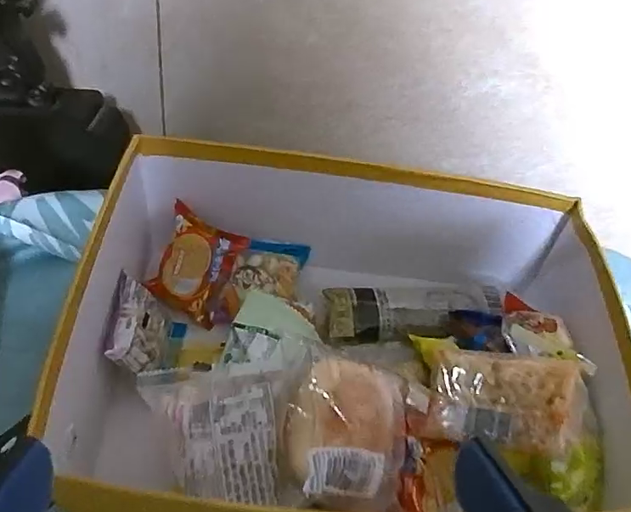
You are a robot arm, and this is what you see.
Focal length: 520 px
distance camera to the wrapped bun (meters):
0.23
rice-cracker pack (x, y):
505,392
